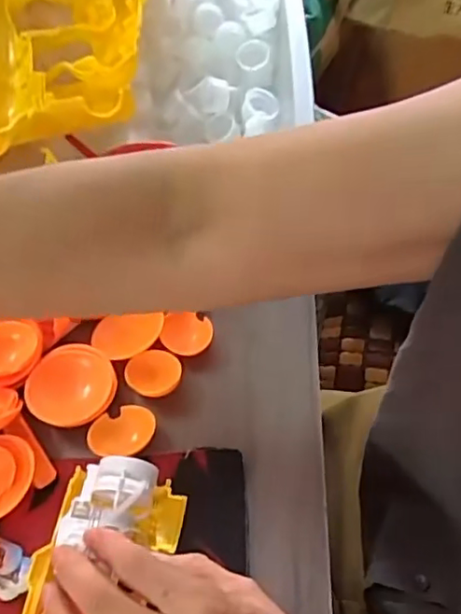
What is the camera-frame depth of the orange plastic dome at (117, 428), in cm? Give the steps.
Edges: (87, 430), (156, 430)
True span across the view: about 4.6 cm
Span in the image = 156 - 87 = 69 px
Focal length: about 580 px
Depth = focal length * true span / span in the image = 580 * 4.6 / 69 = 38.7 cm
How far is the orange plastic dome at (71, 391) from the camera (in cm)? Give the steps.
Edges: (24, 387), (117, 387)
True span across the view: about 6.3 cm
Span in the image = 117 - 24 = 93 px
Depth = focal length * true span / span in the image = 580 * 6.3 / 93 = 39.3 cm
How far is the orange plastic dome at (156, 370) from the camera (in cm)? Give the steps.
Edges: (123, 373), (182, 373)
True span across the view: about 4.2 cm
Span in the image = 182 - 123 = 59 px
Depth = focal length * true span / span in the image = 580 * 4.2 / 59 = 41.3 cm
